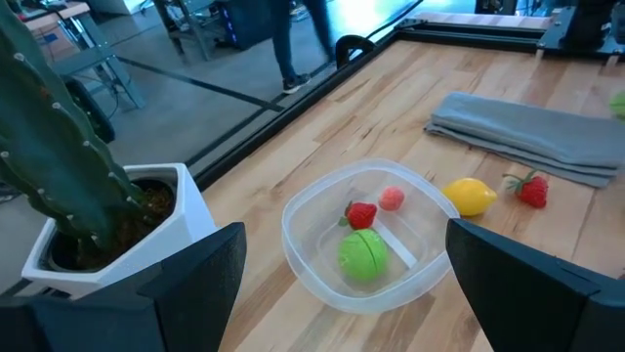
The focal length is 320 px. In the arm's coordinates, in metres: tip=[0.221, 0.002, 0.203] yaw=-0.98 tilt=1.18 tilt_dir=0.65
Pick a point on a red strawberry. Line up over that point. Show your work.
Red strawberry: at (360, 214)
Where the gripper would land: below the picture
Error right in the picture ~ 0.016 m
Error up in the picture ~ 0.173 m
Picture right, in the arm's axes = (cos(yaw), sin(yaw)) = (cos(-0.98), sin(-0.98)) = (0.557, -0.830)
Picture up, in the arm's axes = (-sin(yaw), cos(yaw)) = (0.830, 0.557)
Move = error right * picture right + error up * picture up = 0.016 * (0.557, -0.830) + 0.173 * (0.830, 0.557) = (0.153, 0.083) m
Target = tip + move = (0.221, 0.002) + (0.153, 0.083) = (0.374, 0.085) m
Distance to move = sqrt(0.153**2 + 0.083**2) = 0.174 m
Lined up before the move (within 0.02 m)? 0.174 >= 0.02, so no
